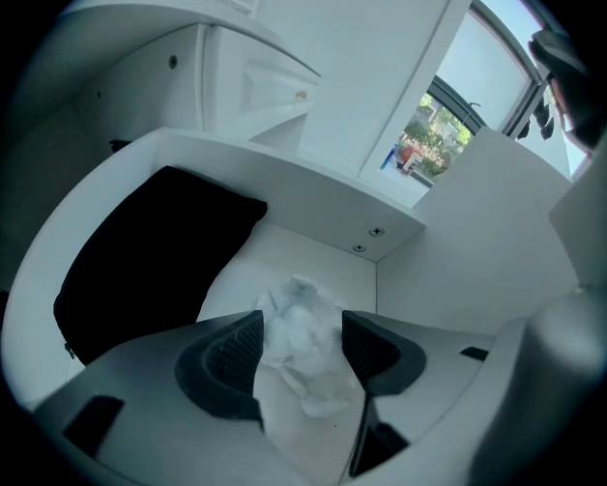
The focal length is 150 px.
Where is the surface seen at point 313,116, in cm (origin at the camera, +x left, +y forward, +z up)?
(-5.3, 61.5, 66.2)

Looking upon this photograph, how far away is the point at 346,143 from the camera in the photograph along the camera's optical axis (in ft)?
2.31

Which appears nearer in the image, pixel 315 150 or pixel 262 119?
pixel 262 119

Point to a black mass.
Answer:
(156, 255)

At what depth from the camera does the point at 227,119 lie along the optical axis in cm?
12.5

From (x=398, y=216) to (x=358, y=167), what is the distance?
85.7 centimetres

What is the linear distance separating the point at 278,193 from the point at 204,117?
0.12 meters

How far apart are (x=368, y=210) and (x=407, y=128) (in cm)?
106.2

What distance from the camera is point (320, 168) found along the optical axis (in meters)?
0.10

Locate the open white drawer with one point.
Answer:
(310,204)

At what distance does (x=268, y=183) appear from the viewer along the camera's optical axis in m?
0.12

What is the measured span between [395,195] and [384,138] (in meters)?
0.41

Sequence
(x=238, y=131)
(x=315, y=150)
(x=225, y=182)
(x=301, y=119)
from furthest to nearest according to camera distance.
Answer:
(x=315, y=150) > (x=301, y=119) > (x=238, y=131) > (x=225, y=182)

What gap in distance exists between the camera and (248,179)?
118 mm

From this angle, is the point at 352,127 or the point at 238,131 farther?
the point at 352,127

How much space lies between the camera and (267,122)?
216mm

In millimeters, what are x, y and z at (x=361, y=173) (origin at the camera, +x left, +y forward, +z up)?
(-368, 827, 438)

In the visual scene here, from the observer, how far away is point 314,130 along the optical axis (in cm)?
67.9

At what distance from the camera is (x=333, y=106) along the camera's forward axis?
0.56 m
